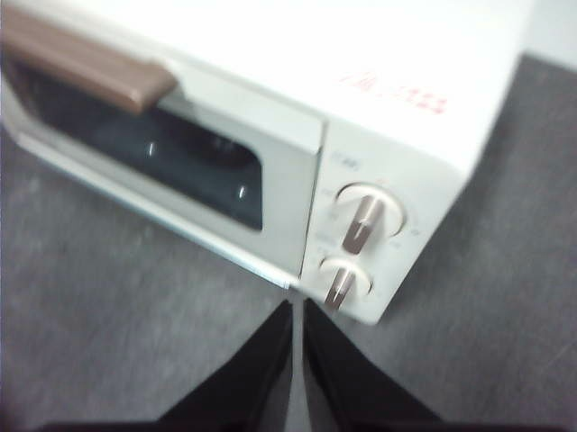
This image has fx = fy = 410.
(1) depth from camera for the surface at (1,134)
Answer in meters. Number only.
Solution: 0.428
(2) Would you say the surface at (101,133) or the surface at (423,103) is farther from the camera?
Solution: surface at (101,133)
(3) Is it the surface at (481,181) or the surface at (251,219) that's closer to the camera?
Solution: surface at (251,219)
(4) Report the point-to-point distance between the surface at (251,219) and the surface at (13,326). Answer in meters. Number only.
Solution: 0.208
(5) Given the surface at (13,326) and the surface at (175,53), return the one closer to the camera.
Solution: surface at (175,53)
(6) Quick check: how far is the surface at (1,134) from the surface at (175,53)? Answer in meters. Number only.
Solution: 0.343
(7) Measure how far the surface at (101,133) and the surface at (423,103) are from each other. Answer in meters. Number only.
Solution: 0.253
